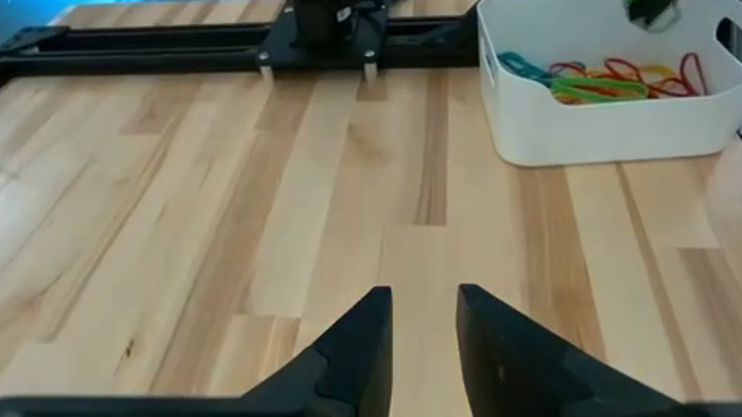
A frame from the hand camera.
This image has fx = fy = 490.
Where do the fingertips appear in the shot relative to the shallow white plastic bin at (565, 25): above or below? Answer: below
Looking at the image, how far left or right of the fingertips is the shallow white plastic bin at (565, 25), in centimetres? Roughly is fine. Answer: 15 cm right
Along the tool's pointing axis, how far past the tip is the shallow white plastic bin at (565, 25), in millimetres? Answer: 376 mm
